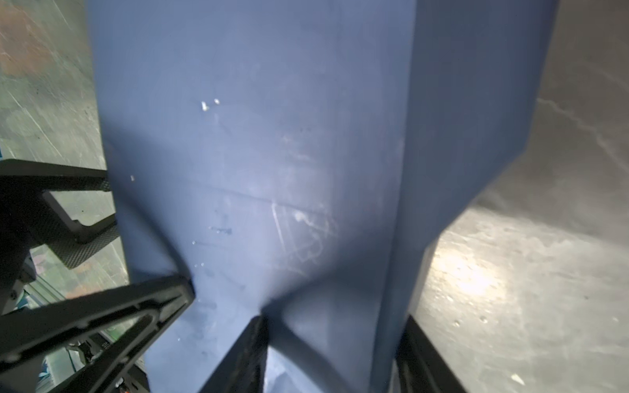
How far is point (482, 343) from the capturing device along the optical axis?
0.14m

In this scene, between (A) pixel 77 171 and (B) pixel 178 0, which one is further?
(A) pixel 77 171

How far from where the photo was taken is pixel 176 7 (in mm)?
69

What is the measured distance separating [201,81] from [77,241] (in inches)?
6.11

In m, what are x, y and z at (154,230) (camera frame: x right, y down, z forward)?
(-0.064, 0.012, 0.113)

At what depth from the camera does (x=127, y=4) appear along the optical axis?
80 mm

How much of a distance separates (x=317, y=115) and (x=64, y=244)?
186 mm

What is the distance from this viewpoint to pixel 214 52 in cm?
6.7

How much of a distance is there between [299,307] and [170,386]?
0.397 ft

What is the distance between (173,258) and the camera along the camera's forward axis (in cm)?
11.3

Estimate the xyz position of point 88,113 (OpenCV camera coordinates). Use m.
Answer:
(-0.219, -0.077, 0.266)

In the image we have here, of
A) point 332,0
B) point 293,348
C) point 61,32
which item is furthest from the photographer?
point 61,32

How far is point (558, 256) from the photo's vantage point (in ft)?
0.36

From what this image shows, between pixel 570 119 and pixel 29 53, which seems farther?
pixel 29 53

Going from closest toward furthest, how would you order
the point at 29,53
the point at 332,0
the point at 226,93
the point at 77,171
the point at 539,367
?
1. the point at 332,0
2. the point at 226,93
3. the point at 539,367
4. the point at 77,171
5. the point at 29,53

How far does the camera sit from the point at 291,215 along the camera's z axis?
0.07m

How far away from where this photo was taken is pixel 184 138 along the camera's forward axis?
0.08 m

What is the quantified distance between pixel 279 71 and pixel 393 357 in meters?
0.08

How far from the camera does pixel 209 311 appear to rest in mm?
112

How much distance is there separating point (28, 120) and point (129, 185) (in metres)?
0.36

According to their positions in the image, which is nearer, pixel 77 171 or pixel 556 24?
pixel 556 24

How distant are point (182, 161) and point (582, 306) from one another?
0.17 meters

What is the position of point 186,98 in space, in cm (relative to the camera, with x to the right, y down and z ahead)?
(-3.7, -2.7, 7.8)
